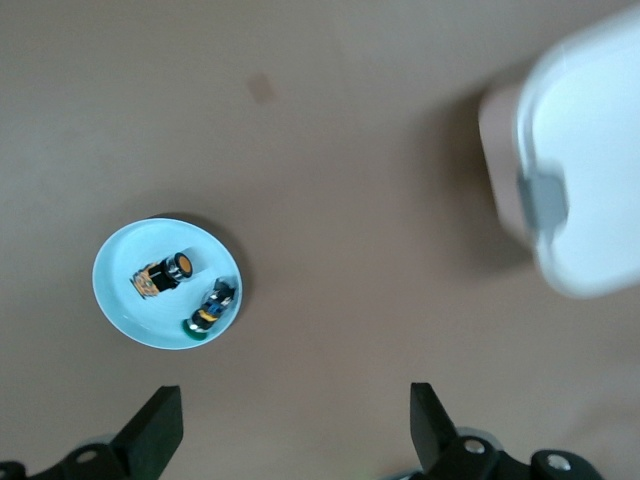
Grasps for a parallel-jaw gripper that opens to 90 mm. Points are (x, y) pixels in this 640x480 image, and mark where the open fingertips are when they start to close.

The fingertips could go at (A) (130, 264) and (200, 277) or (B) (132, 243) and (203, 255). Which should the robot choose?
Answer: A

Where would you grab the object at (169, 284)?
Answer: [[154, 252], [177, 290]]

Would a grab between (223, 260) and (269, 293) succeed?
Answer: No

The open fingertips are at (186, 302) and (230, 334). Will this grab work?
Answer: Yes

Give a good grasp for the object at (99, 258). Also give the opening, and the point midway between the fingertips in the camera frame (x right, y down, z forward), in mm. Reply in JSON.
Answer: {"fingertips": [[192, 298], [236, 325]], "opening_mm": 69, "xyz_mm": [-146, 92, 522]}

